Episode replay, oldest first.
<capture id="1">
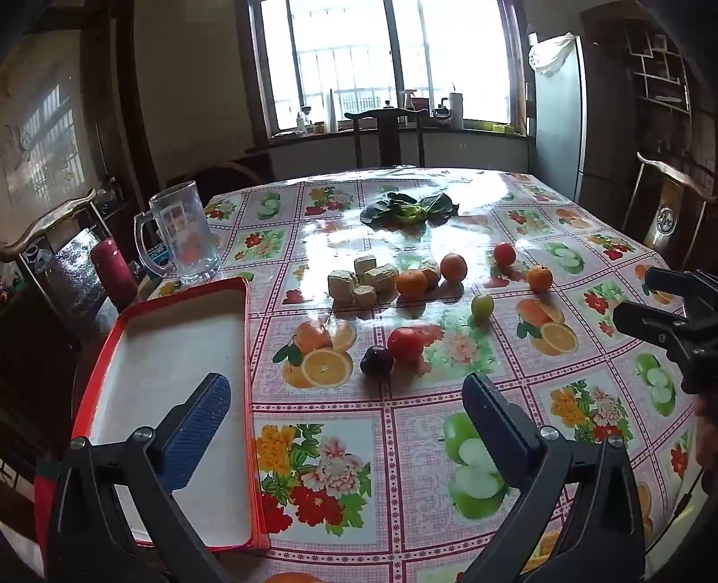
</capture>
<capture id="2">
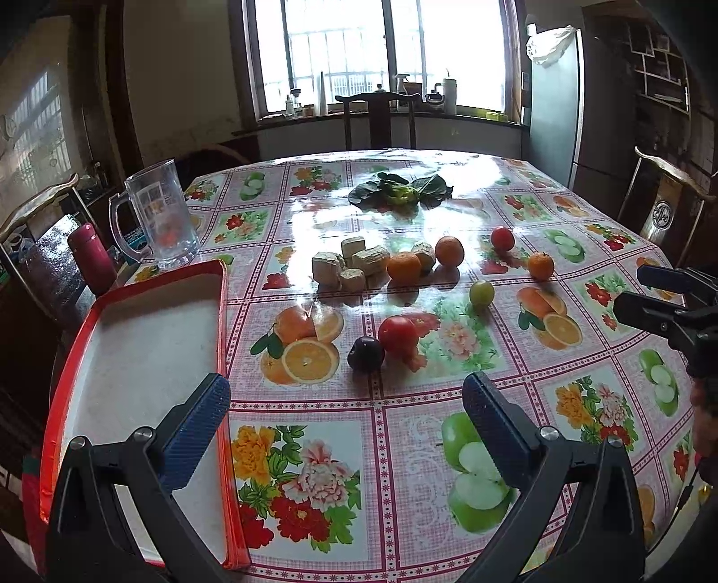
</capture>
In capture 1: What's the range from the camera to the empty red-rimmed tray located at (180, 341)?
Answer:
11.3 inches from the camera.
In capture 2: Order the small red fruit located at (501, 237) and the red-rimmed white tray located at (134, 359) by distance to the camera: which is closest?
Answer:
The red-rimmed white tray is the nearer one.
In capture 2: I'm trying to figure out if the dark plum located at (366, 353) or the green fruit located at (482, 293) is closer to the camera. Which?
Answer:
The dark plum.
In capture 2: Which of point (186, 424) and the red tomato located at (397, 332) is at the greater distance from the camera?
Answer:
The red tomato located at (397, 332) lies farther out.
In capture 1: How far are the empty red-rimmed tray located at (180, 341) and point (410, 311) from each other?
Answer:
It's about 10.7 inches.
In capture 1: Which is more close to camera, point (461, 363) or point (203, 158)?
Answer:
Point (461, 363) is nearer.
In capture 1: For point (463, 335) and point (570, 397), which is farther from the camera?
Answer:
The farther one is point (463, 335).
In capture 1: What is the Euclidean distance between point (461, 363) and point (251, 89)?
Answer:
The distance is about 71.1 inches.
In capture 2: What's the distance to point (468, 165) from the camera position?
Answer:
The depth is 20.3 inches.
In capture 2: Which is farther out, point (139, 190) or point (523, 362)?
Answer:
Farther: point (139, 190)
